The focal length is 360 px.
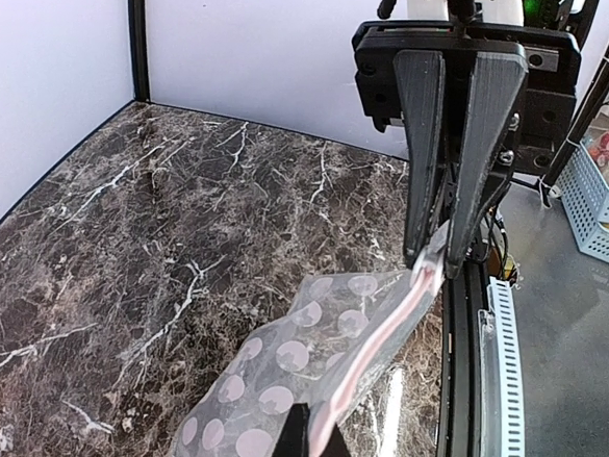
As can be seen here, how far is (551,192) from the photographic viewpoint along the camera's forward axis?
2.336ft

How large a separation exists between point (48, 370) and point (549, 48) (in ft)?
1.665

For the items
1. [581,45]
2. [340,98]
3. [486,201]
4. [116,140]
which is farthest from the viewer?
[340,98]

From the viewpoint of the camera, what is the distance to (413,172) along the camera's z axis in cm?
11.4

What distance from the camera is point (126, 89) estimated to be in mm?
749

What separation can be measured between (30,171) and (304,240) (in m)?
0.523

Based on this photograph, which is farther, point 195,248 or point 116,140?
point 116,140

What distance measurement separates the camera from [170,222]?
506 mm

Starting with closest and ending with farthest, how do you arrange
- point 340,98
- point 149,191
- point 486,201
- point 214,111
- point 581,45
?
1. point 486,201
2. point 581,45
3. point 149,191
4. point 340,98
5. point 214,111

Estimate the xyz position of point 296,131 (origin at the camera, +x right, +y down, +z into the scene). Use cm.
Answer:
(-1.8, -20.5, 74.0)

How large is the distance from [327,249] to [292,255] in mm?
54

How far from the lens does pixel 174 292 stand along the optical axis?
1.400 feet

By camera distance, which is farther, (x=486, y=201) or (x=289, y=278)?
(x=289, y=278)

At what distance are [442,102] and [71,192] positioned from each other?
0.601 m

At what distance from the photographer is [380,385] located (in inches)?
14.85

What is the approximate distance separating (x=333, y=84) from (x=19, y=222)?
0.652 meters

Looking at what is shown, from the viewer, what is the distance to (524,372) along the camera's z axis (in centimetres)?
40.1

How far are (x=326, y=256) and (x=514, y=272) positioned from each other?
0.326m

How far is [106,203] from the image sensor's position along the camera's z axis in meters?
0.512

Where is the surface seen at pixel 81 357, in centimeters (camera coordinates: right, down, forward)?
(-25.8, 15.0, 34.1)

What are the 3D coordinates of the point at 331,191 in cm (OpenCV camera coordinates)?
(4.6, -6.4, 60.9)

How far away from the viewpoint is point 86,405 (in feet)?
0.998

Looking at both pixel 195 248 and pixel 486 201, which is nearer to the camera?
pixel 486 201
